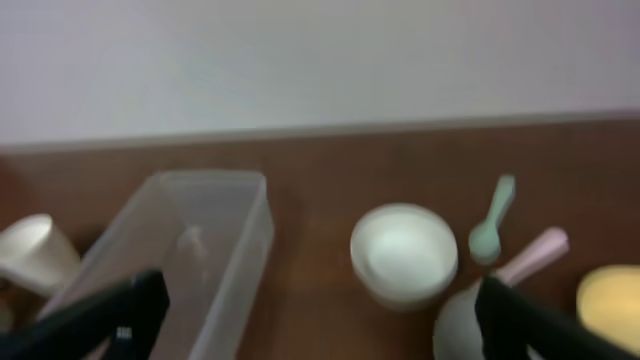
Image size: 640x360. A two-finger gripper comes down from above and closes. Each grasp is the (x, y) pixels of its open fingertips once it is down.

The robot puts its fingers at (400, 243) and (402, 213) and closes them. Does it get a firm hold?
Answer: Yes

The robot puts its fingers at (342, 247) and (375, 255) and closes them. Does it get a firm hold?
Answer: Yes

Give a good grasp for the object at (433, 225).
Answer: [[428, 257], [463, 260]]

